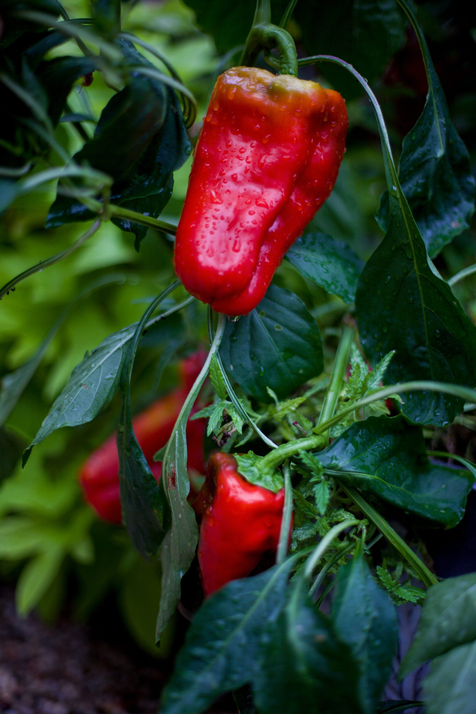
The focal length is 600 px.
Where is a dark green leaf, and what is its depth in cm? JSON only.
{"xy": [178, 508], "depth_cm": 25.4}
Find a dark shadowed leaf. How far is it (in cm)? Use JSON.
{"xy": [88, 386], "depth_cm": 27.7}
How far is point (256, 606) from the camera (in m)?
0.215
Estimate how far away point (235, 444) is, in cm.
28.6
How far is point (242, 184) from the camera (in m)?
0.256
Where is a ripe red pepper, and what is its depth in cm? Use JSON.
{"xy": [255, 183], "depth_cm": 25.8}
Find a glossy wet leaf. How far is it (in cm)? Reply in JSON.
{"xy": [134, 148], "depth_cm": 24.1}
